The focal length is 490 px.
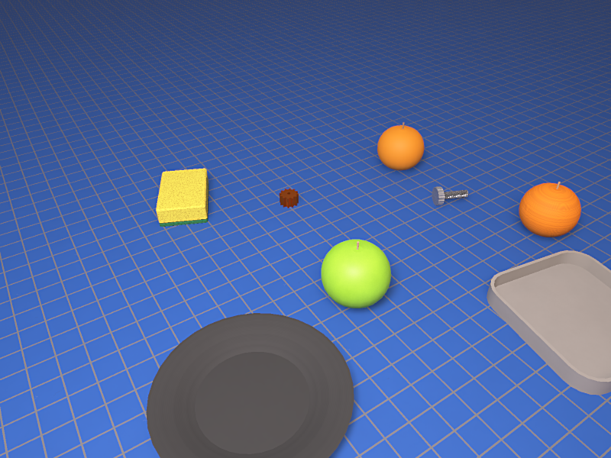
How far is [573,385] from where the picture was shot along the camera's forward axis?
49.4cm

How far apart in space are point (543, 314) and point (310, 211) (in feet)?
1.130

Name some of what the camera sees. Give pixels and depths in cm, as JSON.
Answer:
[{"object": "tray", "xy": [561, 314], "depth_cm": 56.9}, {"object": "plate", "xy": [251, 392], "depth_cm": 49.1}, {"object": "bolt", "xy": [442, 195], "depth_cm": 73.2}, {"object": "gear", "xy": [289, 198], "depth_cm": 73.9}]

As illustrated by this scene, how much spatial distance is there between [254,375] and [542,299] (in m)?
0.355

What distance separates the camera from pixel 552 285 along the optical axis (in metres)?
0.607

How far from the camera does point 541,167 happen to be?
835 millimetres

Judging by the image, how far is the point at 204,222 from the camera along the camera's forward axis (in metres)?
0.719

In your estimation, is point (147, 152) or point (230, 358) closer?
point (230, 358)

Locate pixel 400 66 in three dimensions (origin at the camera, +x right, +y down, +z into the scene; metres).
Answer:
(0.238, -0.407, 1.224)

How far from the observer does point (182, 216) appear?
2.321 feet

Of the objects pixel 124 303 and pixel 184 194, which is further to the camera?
pixel 184 194

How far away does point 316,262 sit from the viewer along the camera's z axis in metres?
0.649

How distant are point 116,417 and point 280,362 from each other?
6.64 inches

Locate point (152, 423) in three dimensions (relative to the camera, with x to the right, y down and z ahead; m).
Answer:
(-0.141, 0.179, 0.451)

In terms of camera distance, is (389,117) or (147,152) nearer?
(147,152)

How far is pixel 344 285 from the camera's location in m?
0.540

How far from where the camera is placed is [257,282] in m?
0.621

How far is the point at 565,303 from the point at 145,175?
0.657m
